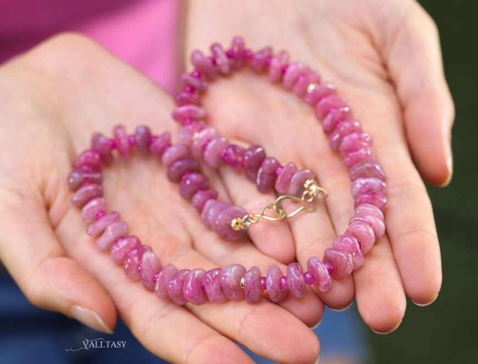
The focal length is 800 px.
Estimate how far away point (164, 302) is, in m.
0.251
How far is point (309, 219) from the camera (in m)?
0.263
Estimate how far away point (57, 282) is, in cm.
23.9
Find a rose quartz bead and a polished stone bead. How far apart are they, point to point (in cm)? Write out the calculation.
Rose quartz bead: pixel (149, 269), depth ≈ 25.5 cm
Polished stone bead: pixel (320, 274), depth ≈ 23.8 cm
Gap across the image ≈ 5.3 cm
Depth gap = 25.5 - 23.8 = 1.7 cm
Distance = sqrt(gap across the image^2 + depth gap^2) = sqrt(5.3^2 + 1.7^2) = 5.6 cm
